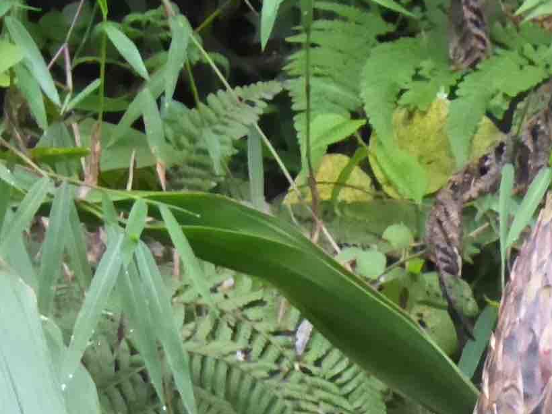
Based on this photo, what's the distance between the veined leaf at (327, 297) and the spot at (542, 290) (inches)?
8.1in
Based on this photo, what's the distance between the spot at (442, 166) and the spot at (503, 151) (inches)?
1.9in
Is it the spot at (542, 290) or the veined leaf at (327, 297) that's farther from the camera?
The veined leaf at (327, 297)
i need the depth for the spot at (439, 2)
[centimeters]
161.8cm
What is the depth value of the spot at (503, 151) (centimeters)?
150.7cm
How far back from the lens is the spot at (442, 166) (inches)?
60.2in
